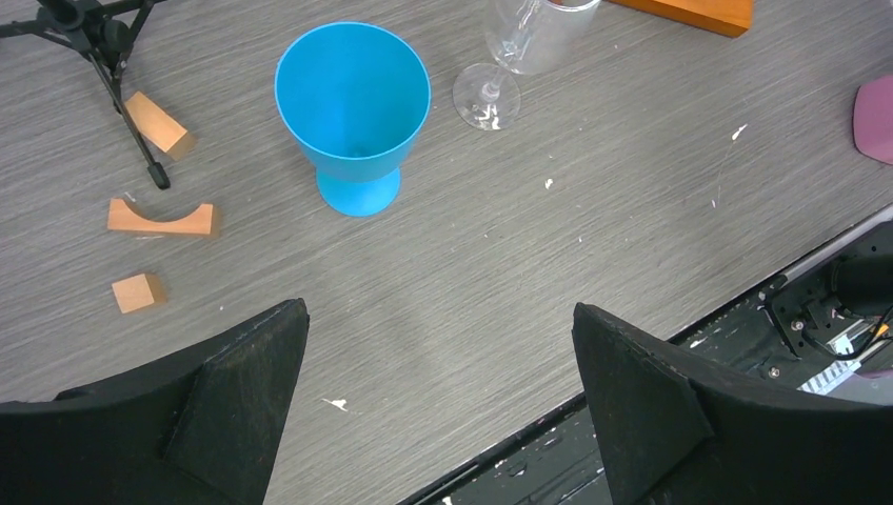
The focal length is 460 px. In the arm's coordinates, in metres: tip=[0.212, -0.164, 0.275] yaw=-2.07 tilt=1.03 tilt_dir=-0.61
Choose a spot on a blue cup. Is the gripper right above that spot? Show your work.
Blue cup: pixel (352, 86)
Spot straight below the gripper: (389, 319)
Error right in the picture ≈ -0.034 m
Error up in the picture ≈ 0.156 m
Picture right, in the arm's axes = (cos(yaw), sin(yaw)) = (cos(-2.07), sin(-2.07)) = (-0.479, -0.878)
Picture up, in the arm's axes = (-sin(yaw), cos(yaw)) = (0.878, -0.479)
Move = error right × picture right + error up × picture up = -0.034 × (-0.479, -0.878) + 0.156 × (0.878, -0.479) = (0.153, -0.045) m
Goal = tip + move = (0.212, -0.164) + (0.153, -0.045) = (0.365, -0.209) m
Distance to move = √(0.153² + (-0.045)²) = 0.159 m
Lined up (within 0.02 m)? 0.159 ≥ 0.02, so no
